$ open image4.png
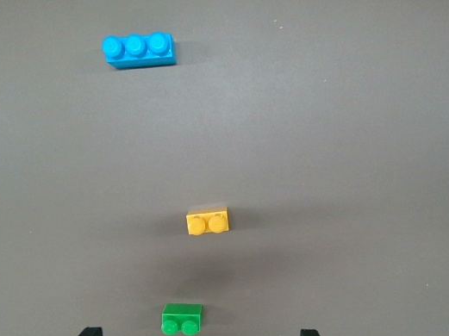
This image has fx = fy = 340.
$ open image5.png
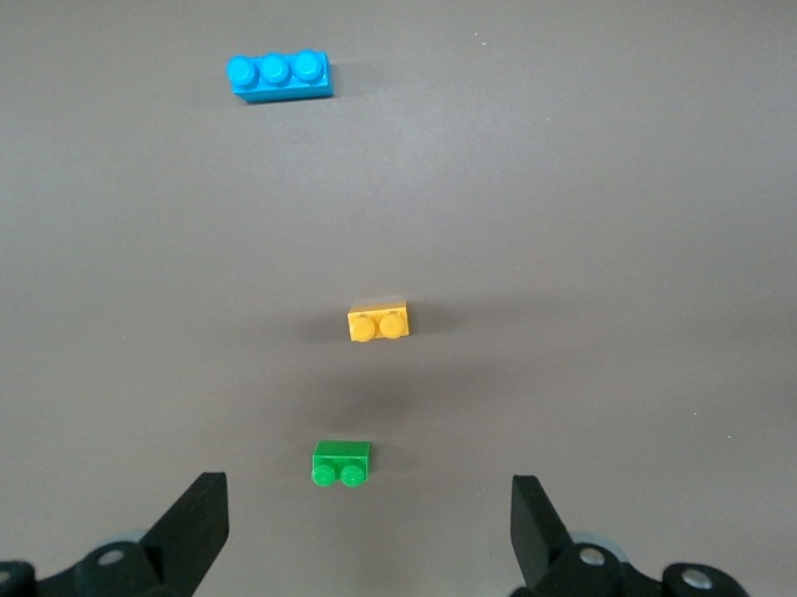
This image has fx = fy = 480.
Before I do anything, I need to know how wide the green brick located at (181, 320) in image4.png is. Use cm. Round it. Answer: Around 7 cm
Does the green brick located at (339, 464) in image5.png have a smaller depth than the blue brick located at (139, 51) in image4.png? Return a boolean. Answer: False
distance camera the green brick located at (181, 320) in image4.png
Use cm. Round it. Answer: Around 54 cm
